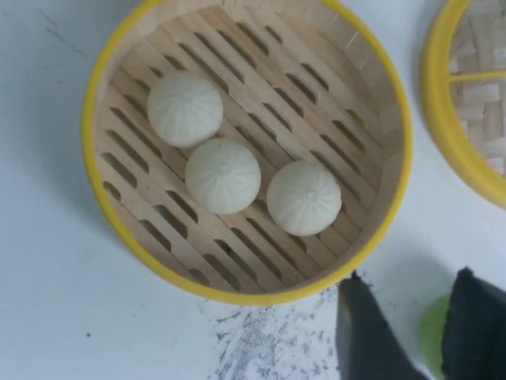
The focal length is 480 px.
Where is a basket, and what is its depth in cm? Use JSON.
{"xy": [289, 56], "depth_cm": 34.8}
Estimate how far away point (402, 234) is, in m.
0.383
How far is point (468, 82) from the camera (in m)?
0.374
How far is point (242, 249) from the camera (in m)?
0.328
